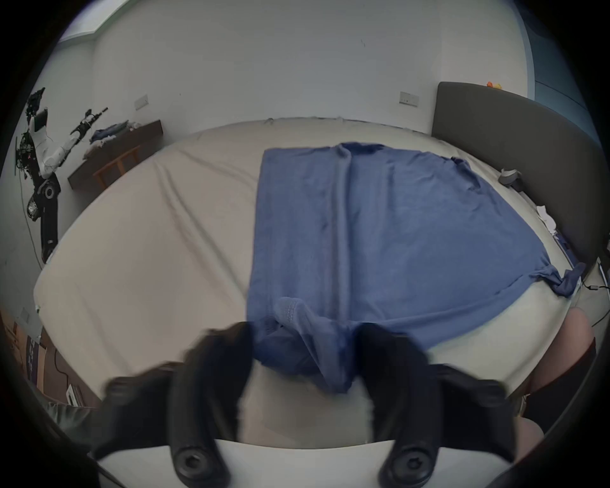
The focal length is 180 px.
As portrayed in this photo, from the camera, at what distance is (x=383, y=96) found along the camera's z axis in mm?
942

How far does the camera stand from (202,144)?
0.643 m

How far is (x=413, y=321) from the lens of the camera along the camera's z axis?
133 mm

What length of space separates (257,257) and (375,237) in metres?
0.135

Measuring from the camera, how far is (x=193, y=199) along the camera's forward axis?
0.891ft

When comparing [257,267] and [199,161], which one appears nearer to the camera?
[257,267]

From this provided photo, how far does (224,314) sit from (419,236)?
0.240m

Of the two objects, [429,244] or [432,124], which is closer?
[429,244]

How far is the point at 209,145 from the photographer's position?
1.940 feet

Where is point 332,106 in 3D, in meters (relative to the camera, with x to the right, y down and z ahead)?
(0.190, -0.976, 1.031)

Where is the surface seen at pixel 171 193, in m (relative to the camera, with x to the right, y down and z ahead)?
(-0.277, -0.106, 0.300)

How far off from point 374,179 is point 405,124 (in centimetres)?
132.1

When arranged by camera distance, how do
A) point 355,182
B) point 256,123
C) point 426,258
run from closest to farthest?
point 426,258, point 355,182, point 256,123

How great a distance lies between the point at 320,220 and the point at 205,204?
0.185 meters

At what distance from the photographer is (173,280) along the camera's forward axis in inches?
6.10

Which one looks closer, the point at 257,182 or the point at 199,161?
the point at 257,182

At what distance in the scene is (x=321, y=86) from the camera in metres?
0.923

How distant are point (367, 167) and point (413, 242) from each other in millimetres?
202

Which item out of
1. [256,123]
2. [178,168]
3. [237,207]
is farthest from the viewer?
[256,123]

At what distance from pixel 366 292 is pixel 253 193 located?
0.217 metres

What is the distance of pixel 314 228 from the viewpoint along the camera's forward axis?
0.692 ft

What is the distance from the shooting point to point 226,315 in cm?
13.3

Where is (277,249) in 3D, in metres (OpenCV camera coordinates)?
(-0.029, 0.005, 0.186)
